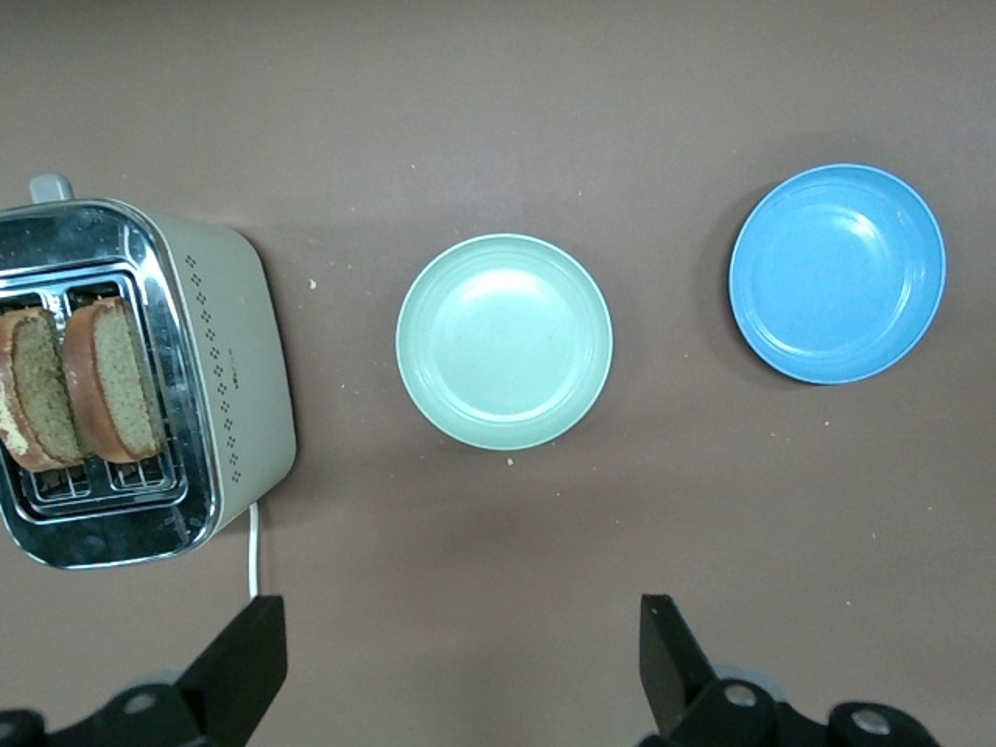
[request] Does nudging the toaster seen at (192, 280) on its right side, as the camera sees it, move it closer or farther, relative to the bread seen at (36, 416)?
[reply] closer
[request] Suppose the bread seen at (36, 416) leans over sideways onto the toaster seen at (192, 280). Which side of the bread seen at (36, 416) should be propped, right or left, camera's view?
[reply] right
